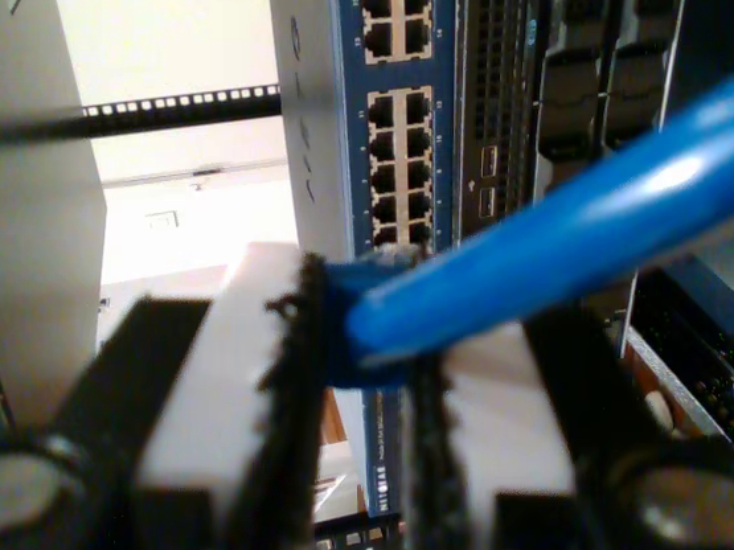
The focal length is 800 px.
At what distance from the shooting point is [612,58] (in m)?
0.314

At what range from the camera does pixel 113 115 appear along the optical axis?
2.954 ft

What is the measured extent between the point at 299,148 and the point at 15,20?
7.76 inches

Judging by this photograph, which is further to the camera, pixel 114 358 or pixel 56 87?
pixel 56 87

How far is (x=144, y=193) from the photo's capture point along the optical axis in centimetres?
355.3

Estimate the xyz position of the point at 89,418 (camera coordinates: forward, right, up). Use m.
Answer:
(0.074, -0.025, -0.013)

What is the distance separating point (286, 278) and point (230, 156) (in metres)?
3.605

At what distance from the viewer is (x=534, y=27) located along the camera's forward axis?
0.982 feet

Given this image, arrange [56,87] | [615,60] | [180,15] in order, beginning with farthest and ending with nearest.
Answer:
[180,15] > [56,87] > [615,60]

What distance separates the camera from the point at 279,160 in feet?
12.065

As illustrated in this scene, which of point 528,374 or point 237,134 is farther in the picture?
point 237,134

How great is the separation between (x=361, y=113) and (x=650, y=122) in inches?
4.78

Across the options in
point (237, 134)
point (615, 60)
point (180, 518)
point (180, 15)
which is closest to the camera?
point (180, 518)

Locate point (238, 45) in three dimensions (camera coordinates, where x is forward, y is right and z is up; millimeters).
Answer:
(2935, -463, 830)

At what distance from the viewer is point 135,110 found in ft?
2.996

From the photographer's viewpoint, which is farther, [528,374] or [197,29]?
[197,29]

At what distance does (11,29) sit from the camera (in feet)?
1.597

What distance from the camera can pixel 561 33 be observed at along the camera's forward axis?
299 millimetres

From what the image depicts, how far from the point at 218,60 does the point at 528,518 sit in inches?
119.83

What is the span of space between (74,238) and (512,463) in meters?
0.579

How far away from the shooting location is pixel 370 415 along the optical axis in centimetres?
41.4

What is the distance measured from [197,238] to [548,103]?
11.271 feet

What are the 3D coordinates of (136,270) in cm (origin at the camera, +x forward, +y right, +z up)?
(361.5, -102.0, 2.1)
